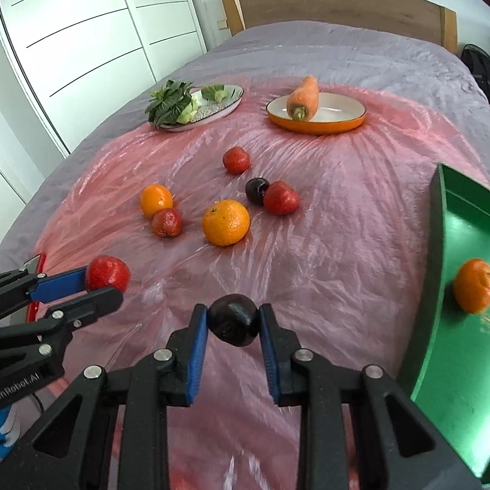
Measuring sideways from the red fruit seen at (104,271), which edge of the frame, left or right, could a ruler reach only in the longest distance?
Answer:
Right
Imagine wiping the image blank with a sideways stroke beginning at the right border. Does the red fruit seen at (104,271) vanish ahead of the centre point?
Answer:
No
